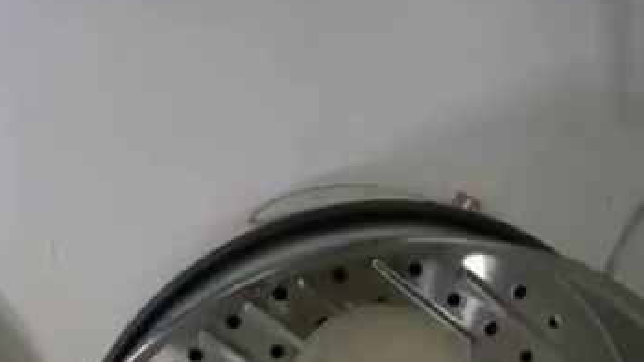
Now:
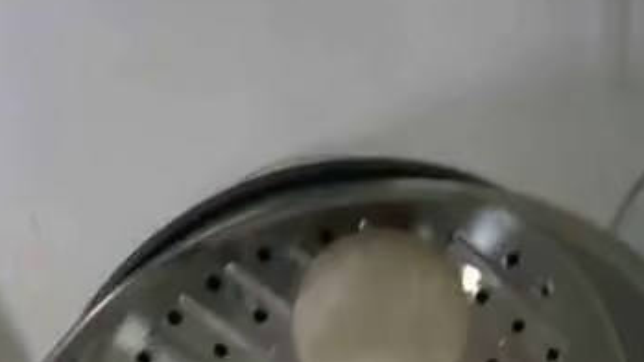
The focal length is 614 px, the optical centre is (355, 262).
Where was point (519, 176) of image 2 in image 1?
[526, 198]
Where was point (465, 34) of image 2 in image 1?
[473, 61]
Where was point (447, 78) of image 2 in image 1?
[455, 104]
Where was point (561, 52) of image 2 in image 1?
[567, 76]
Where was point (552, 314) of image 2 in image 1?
[560, 345]
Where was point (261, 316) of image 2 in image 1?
[277, 352]
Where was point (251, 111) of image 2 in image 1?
[264, 140]
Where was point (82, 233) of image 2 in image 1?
[101, 261]
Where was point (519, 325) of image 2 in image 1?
[527, 356]
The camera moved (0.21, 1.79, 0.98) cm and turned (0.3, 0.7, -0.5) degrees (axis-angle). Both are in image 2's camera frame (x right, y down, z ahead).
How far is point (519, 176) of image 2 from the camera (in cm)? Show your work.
In image 1: (526, 198)
Lens distortion: small
Corrected for the turn = (526, 198) rotated by (-0.3, -0.7, 0.5) degrees = (518, 203)
Parallax in y = 203 − 176 = 27 px
Pixels from centre = 203 − 262 = -59 px
Depth = (focal length × move down − pixels from centre × move ahead) / parallax = (614 × 1.79 − (-59) × 0.98) / 27 = (1099.06 − (-57.82)) / 27 = 1156.88 / 27 = 42.8 cm
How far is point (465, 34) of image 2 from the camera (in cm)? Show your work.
In image 1: (473, 61)
Lens distortion: small
Corrected for the turn = (473, 61) rotated by (-0.3, -0.7, 0.5) degrees = (467, 66)
Parallax in y = 66 − 34 = 32 px
Pixels from centre = 66 − 262 = -196 px
Depth = (focal length × move down − pixels from centre × move ahead) / parallax = (614 × 1.79 − (-196) × 0.98) / 32 = (1099.06 − (-192.08)) / 32 = 1291.14 / 32 = 40.3 cm
